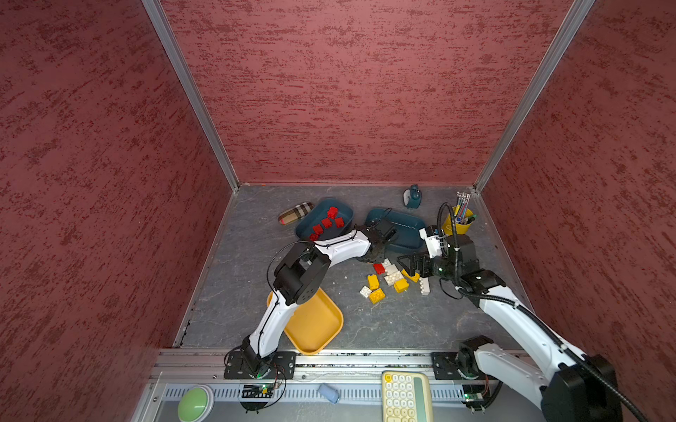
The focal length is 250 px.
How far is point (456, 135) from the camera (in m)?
1.069
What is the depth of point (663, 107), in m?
0.554
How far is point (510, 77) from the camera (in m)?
0.896
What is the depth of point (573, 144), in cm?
76.9
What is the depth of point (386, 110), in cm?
97.4
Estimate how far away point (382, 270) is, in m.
0.944
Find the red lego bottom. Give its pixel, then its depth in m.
(332, 212), 1.098 m
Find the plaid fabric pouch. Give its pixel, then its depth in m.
(295, 213), 1.096 m
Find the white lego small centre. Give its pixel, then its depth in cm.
(365, 291), 89.5 cm
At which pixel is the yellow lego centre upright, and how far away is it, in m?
(373, 281), 0.900 m
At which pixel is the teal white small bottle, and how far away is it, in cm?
(412, 197), 110.3 cm
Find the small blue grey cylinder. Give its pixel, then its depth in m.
(331, 393), 0.685 m
